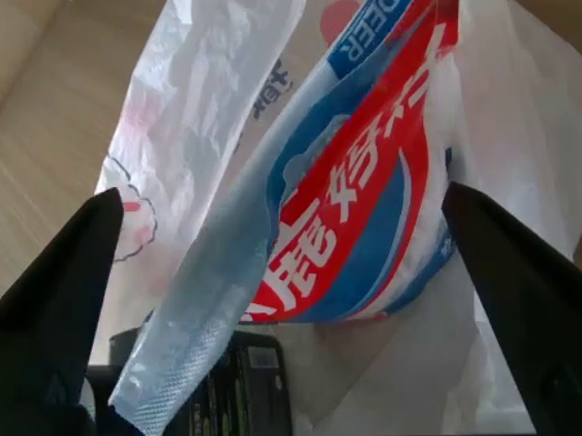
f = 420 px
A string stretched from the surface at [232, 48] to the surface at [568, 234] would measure 16.6 centimeters.
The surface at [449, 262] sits 21.3 centimeters from the camera.
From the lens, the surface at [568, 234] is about 19.3 centimeters away.
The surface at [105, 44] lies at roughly 40.9 centimeters from the camera.
